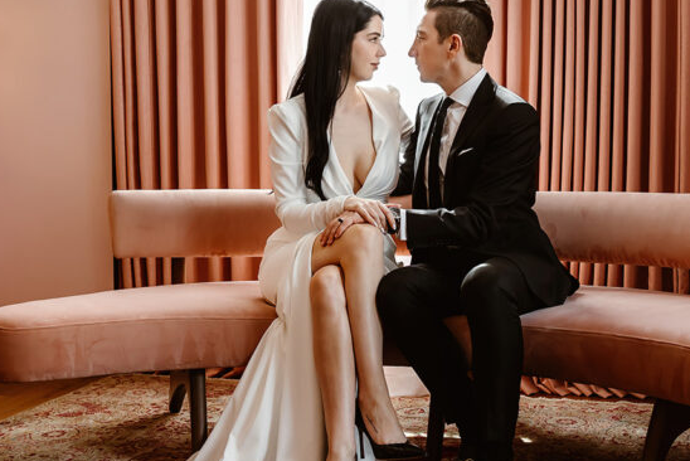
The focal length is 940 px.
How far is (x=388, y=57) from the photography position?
343 cm

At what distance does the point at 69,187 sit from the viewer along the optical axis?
3822 mm

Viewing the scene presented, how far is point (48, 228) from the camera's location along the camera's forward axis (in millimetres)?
3860

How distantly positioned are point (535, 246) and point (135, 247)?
4.20ft

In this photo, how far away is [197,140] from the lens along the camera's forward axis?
3641mm

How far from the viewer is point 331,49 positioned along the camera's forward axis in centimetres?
248

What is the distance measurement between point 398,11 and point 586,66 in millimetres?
720

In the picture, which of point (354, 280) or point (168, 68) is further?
point (168, 68)

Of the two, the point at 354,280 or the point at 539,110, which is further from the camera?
the point at 539,110

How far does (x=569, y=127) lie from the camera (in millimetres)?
3112

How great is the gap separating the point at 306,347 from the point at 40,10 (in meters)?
2.17

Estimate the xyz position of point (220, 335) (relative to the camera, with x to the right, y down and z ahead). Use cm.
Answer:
(-31, 26, 246)

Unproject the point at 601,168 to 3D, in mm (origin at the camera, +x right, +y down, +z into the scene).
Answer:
(860, -208, 3077)

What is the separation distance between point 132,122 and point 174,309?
140 centimetres

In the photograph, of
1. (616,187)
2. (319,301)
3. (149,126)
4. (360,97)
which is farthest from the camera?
(149,126)

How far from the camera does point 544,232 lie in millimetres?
2601

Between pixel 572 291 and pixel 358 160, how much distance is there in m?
0.68

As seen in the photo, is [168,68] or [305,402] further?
[168,68]

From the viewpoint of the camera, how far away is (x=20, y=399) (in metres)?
3.32

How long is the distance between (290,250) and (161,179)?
1358 millimetres

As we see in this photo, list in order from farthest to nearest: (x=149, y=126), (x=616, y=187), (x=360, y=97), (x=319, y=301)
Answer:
1. (x=149, y=126)
2. (x=616, y=187)
3. (x=360, y=97)
4. (x=319, y=301)

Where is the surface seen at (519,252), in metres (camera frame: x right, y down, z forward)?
(0.44, 0.06, 2.32)

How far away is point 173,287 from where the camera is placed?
9.28 feet
